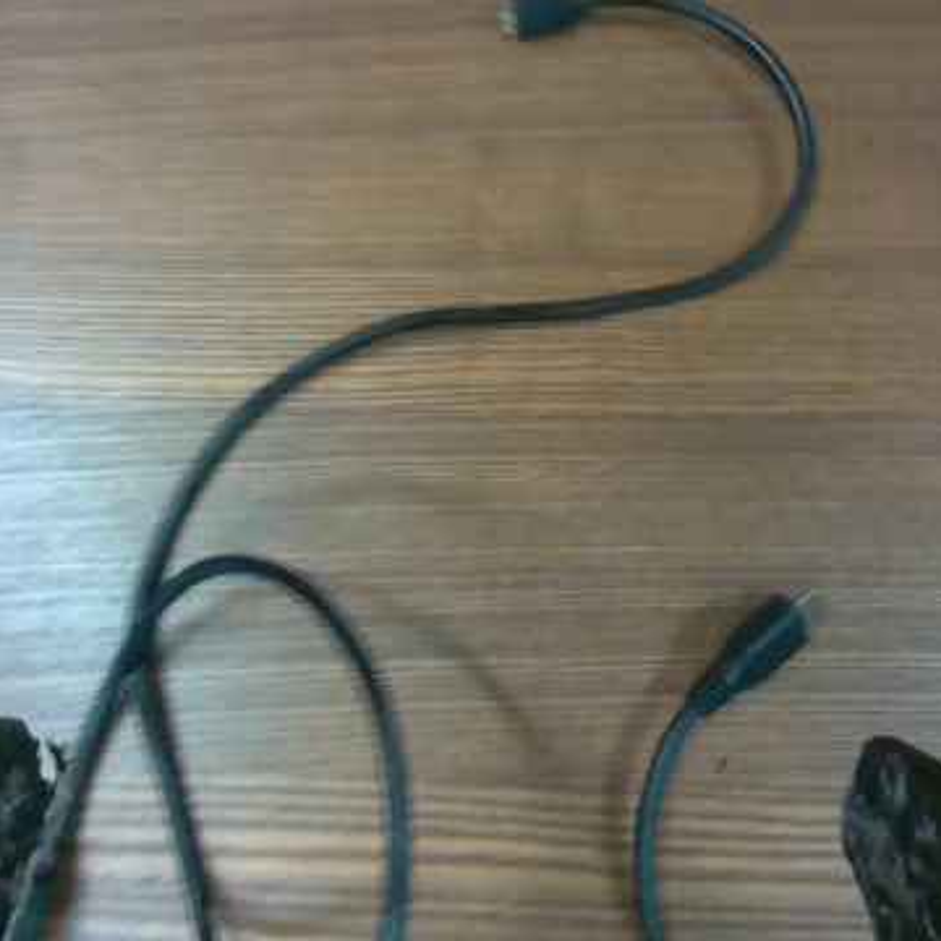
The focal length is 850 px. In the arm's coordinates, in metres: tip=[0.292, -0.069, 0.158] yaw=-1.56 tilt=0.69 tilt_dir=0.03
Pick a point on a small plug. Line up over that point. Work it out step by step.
Small plug: pixel (772, 636)
Where the gripper would land: (460, 709)
Error right in the image: about 0.093 m
Error up in the image: about 0.022 m
Image right, in the arm's axes = (cos(yaw), sin(yaw)) = (cos(-1.56), sin(-1.56)) = (0.011, -1.000)
Image up, in the arm's axes = (-sin(yaw), cos(yaw)) = (1.000, 0.011)
Move = error right * image right + error up * image up = 0.093 * (0.011, -1.000) + 0.022 * (1.000, 0.011) = (0.023, -0.093) m
Goal = tip + move = (0.292, -0.069) + (0.023, -0.093) = (0.315, -0.162) m
Length of the move = sqrt(0.023^2 + (-0.093)^2) = 0.096 m
Lined up before the move (within 0.02 m)? 0.096 >= 0.02, so no
